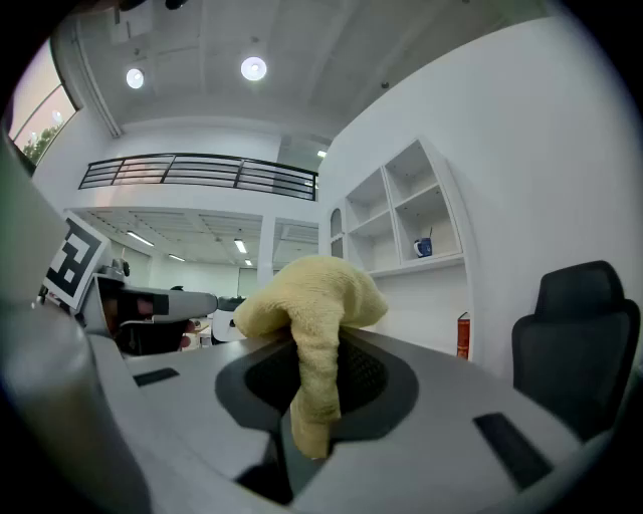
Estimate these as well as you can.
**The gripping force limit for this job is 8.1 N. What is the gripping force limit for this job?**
The gripping force limit is 8.1 N.

**How far is point (284, 274) from me, looking through this camera? Answer in metres. Use a full sentence.**
The photo places point (284, 274) at a depth of 0.095 metres.

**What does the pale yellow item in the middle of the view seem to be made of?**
Soft, fluffy fabric

**What's the distance from my viewpoint to the cloth at (311, 292)? Answer in metres. Use a full sentence.**
The camera sees the cloth at (311, 292) at a depth of 0.083 metres.

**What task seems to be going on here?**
Picking up or handling a yellow cloth

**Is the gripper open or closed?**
The gripper looks closed, pinching the item in front of it.

